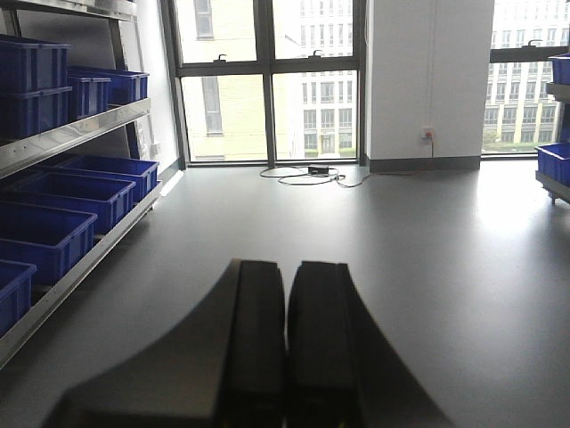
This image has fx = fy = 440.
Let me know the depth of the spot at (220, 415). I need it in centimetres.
Roughly 6.6 cm.

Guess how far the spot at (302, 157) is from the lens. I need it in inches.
Roughly 152.7 in.

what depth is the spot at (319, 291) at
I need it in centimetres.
Roughly 10.3 cm.

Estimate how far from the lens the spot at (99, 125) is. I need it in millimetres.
Roughly 2002 mm.

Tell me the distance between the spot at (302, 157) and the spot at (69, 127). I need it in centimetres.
Roughly 239.5 cm.

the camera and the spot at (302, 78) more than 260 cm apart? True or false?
True.

